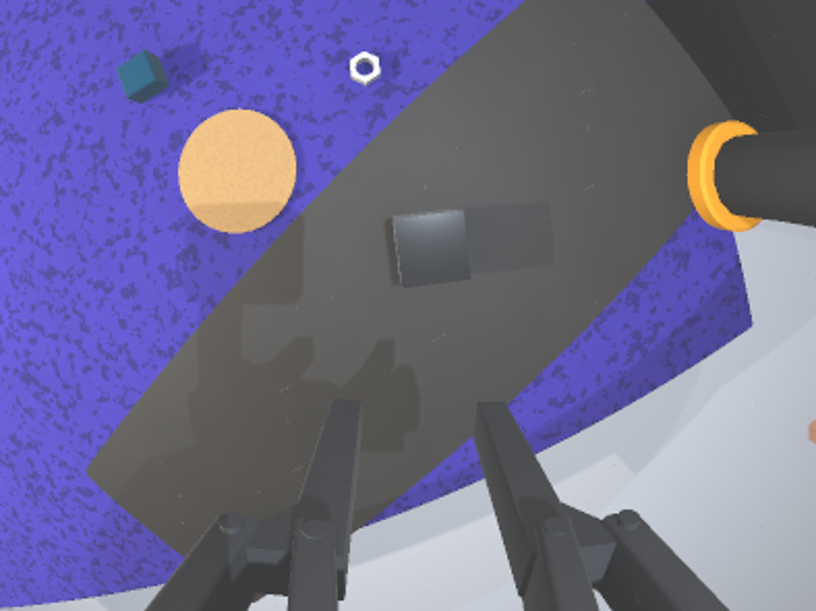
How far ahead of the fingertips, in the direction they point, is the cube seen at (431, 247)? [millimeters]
163 millimeters
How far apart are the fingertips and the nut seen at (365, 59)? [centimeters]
25.1 centimeters
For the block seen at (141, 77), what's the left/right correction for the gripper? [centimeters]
17.7 centimeters to the left
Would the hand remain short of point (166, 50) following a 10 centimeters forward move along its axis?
yep
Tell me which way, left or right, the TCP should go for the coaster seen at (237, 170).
left
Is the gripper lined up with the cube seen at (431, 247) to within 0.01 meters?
nope
